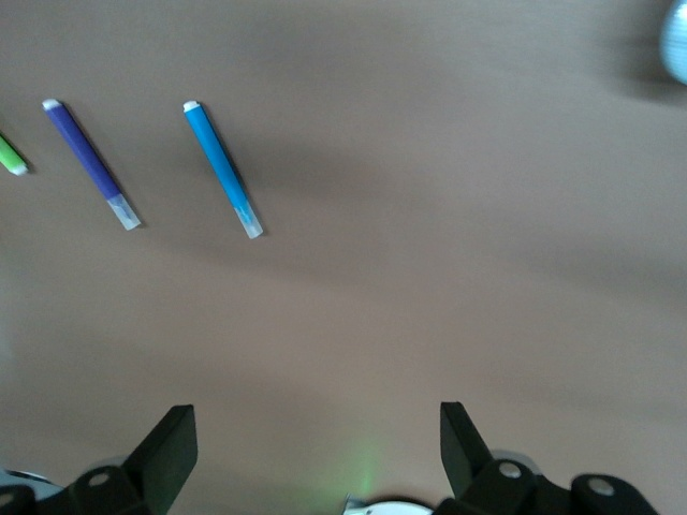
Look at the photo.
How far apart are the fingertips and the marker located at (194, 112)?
0.286 m

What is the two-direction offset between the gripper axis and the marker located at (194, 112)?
left 0.115 m; up 0.161 m

